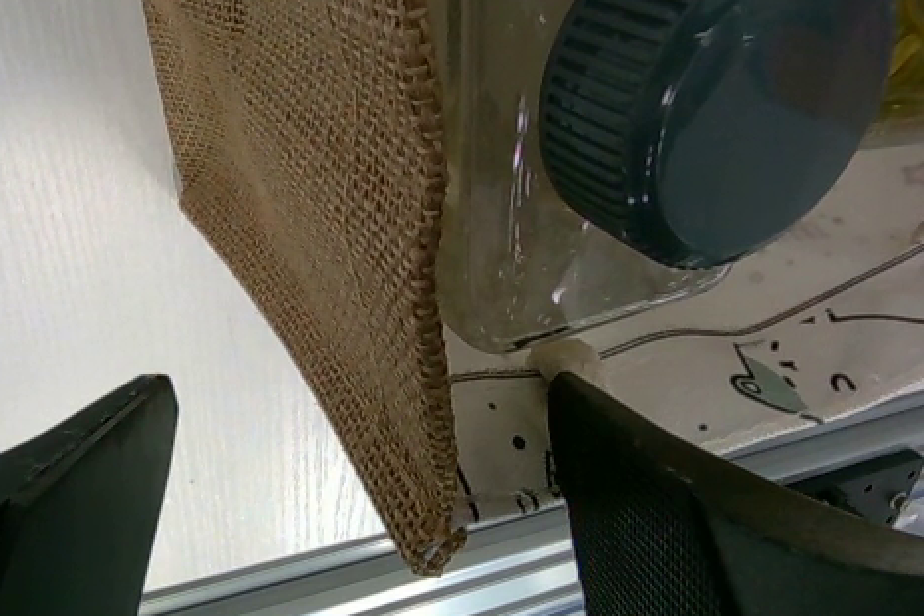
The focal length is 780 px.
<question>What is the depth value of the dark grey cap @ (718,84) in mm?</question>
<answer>approximately 70 mm</answer>
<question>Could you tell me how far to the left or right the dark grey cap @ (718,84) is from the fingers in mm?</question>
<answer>right 33 mm</answer>
